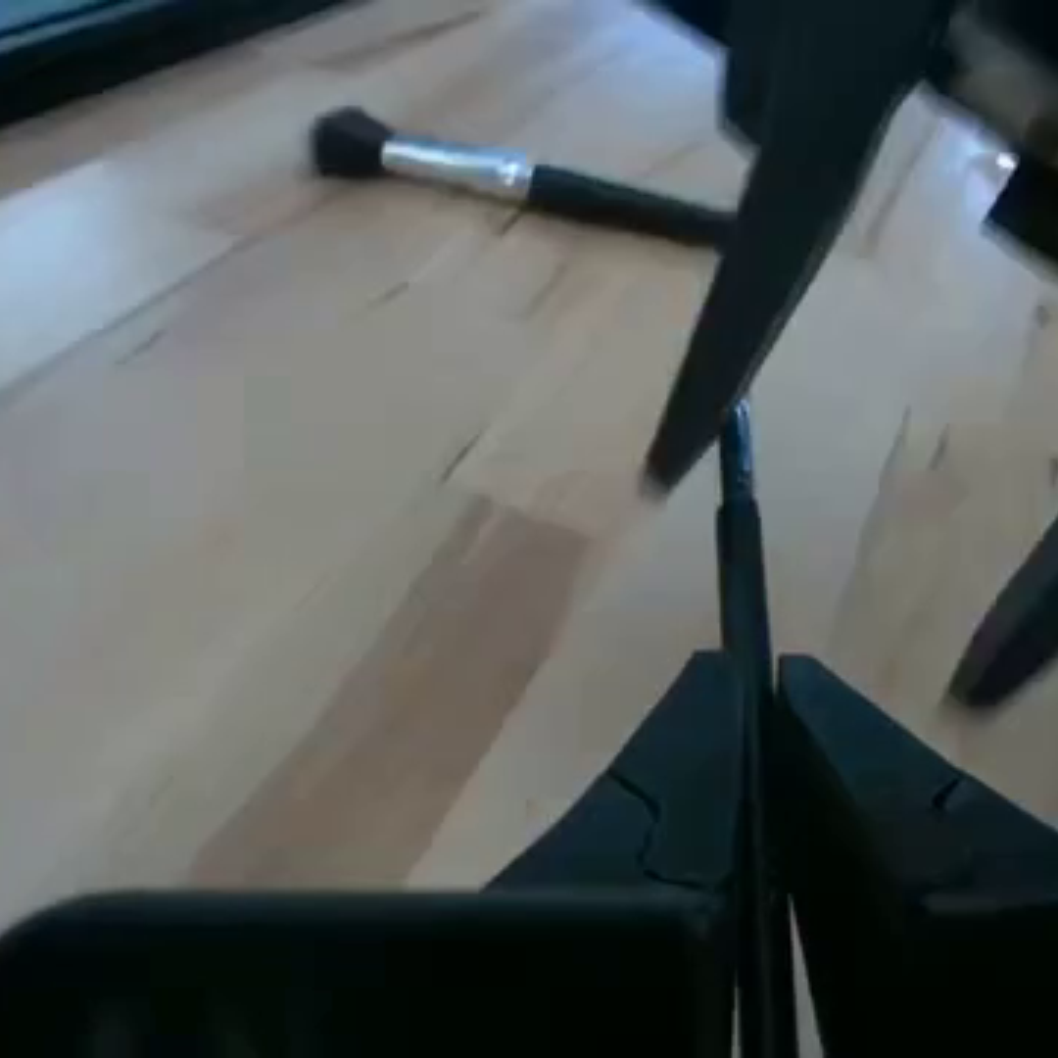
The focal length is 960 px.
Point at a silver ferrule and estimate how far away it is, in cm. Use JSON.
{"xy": [486, 171], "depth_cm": 28.5}
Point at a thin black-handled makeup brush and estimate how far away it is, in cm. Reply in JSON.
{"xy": [362, 151], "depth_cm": 28.4}
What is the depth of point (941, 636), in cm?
18.3
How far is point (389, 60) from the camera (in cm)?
35.9
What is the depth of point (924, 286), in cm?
28.4
